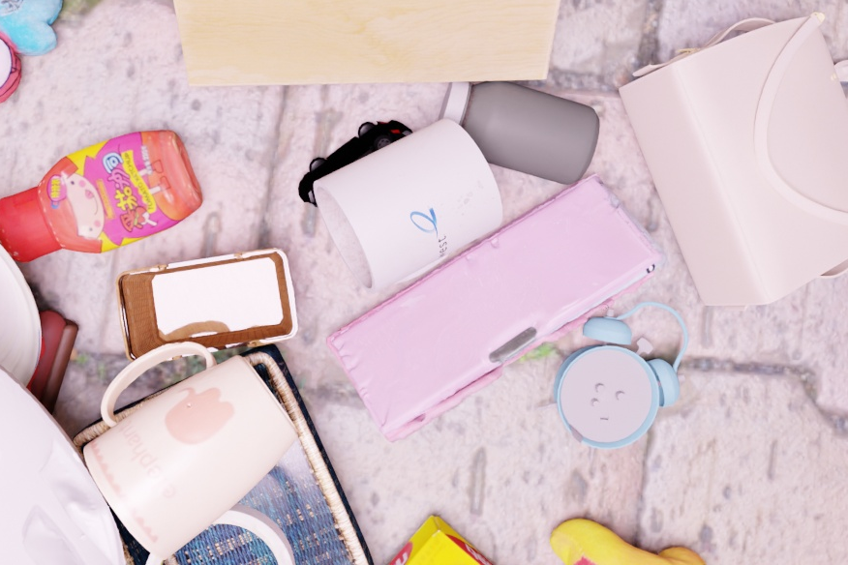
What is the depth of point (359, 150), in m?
0.617
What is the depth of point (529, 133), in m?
0.605
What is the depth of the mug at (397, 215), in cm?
60.5
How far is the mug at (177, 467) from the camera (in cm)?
53.5
